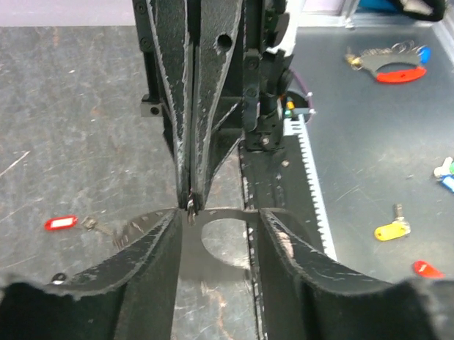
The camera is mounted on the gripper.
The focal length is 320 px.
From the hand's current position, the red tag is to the left.
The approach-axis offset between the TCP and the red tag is 6.9 in.
